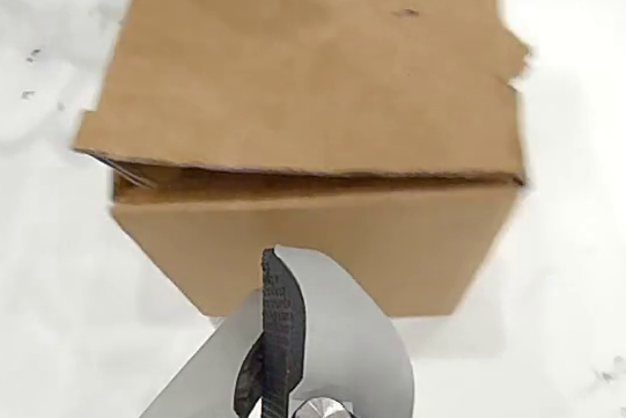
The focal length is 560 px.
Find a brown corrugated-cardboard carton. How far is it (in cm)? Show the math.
Pixel: (314, 65)
Endpoints: (102, 93), (515, 96)
Size in the image = sqrt((515 - 102)^2 + (96 - 93)^2) = 413 px
Actual size ≈ 8.6 cm
Distance from the camera = focal length * actual size / size in the image = 560 * 8.6 / 413 = 11.7 cm
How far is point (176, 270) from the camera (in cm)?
15.1
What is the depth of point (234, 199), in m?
0.119
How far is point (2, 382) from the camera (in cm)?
19.3
